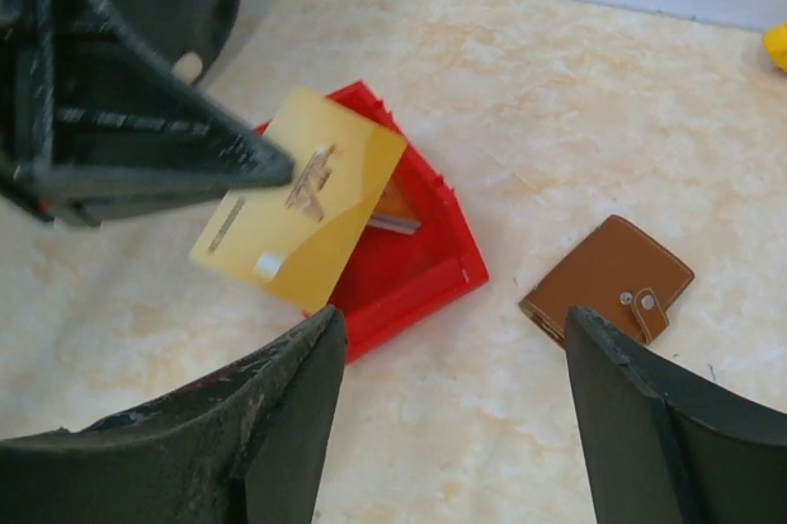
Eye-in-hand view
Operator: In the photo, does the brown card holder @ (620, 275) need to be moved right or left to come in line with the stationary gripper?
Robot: left
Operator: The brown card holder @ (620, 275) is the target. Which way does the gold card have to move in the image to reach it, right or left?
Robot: right
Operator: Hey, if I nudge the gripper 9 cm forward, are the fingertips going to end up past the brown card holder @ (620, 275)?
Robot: no
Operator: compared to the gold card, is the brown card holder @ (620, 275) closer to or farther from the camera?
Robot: farther
